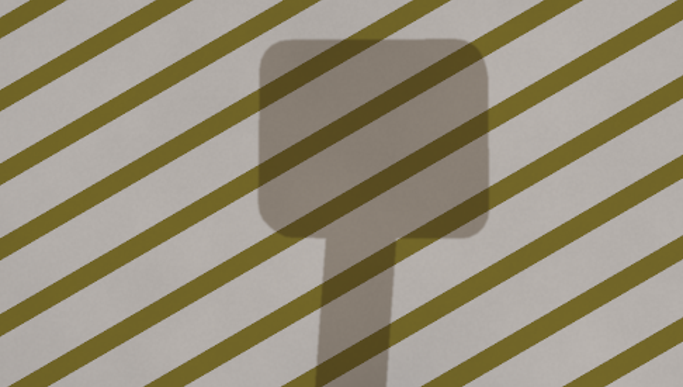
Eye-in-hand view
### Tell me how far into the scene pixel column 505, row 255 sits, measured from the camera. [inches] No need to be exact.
5 inches

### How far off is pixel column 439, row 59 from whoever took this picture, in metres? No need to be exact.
0.13 metres

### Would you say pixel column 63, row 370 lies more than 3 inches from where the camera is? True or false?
true

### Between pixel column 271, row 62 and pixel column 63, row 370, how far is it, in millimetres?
87 millimetres

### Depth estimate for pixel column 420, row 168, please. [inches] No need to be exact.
5 inches

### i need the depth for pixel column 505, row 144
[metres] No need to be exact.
0.13 metres

